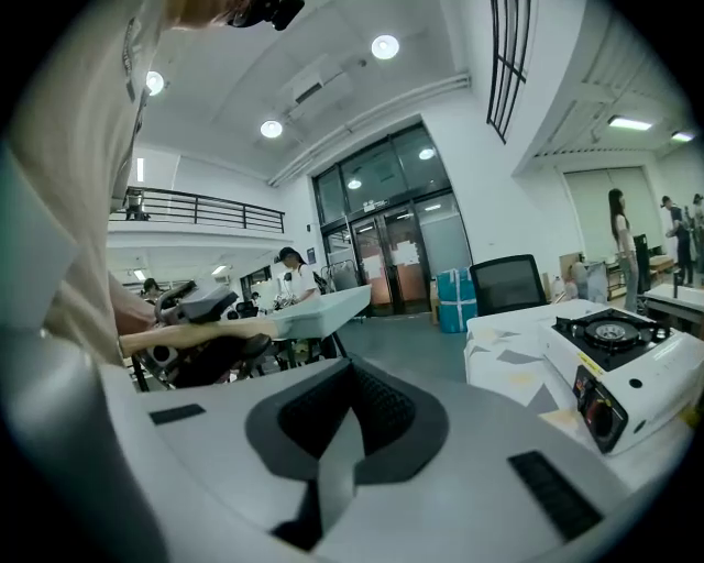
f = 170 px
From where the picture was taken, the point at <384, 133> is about 132.8 inches away.
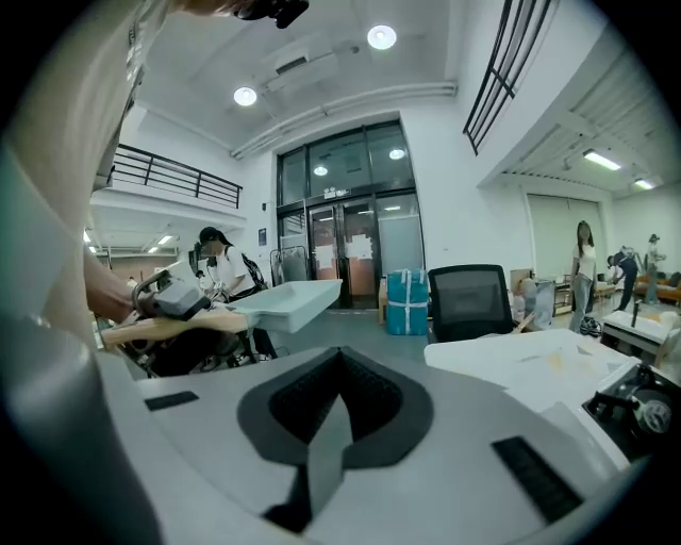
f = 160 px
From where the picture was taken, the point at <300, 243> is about 152.5 inches away.
